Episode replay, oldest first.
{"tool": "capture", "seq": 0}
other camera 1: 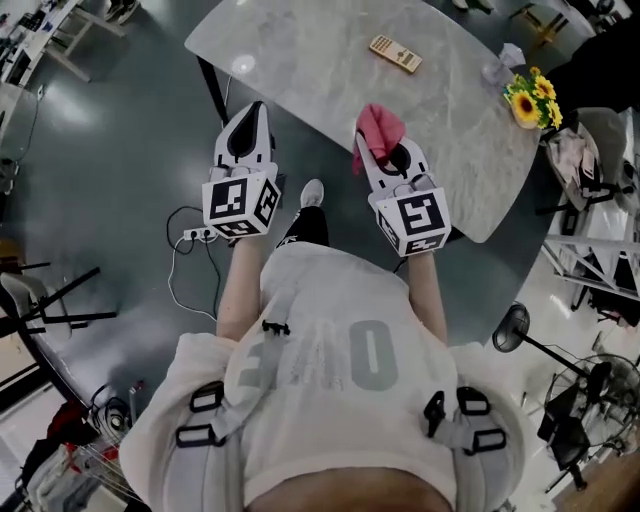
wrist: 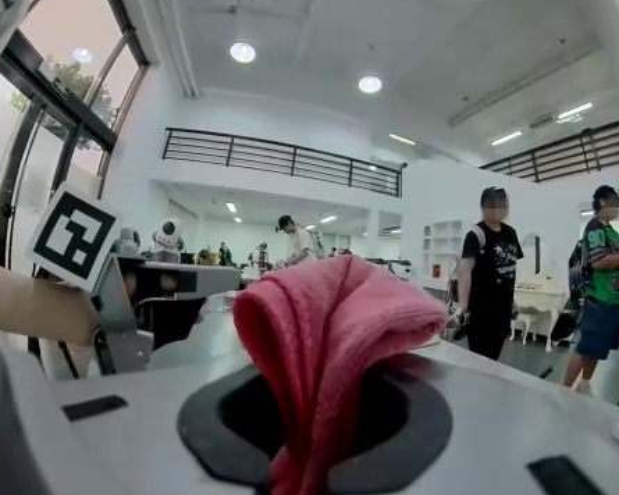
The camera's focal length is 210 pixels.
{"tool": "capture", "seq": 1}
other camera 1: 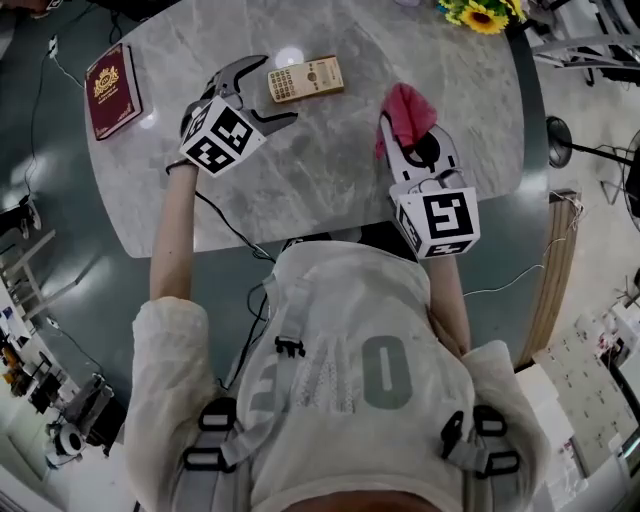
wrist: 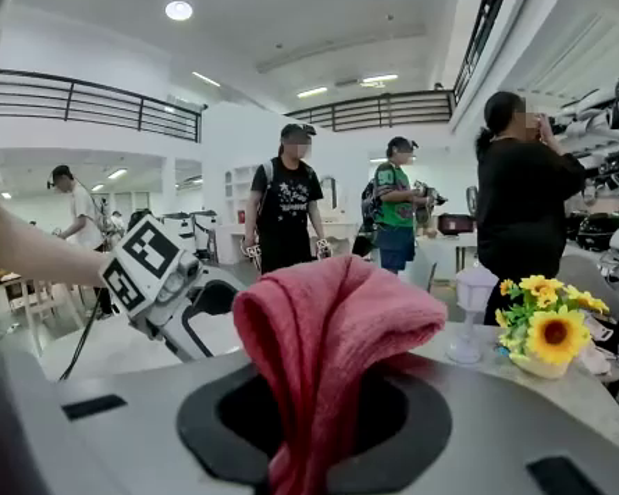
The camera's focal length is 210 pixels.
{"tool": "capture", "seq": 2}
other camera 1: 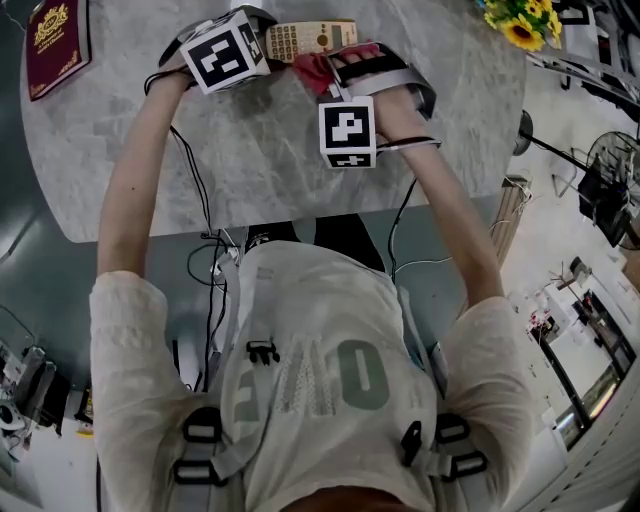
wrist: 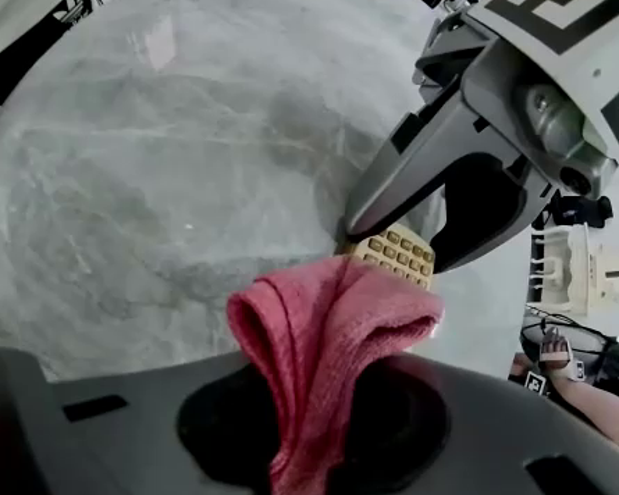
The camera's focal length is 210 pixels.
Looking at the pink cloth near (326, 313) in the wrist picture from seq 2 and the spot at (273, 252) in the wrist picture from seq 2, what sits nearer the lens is the pink cloth near (326, 313) in the wrist picture from seq 2.
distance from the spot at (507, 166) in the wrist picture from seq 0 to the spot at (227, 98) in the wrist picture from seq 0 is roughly 7.1 metres
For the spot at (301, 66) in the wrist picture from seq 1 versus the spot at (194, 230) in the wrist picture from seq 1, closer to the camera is the spot at (194, 230) in the wrist picture from seq 1.
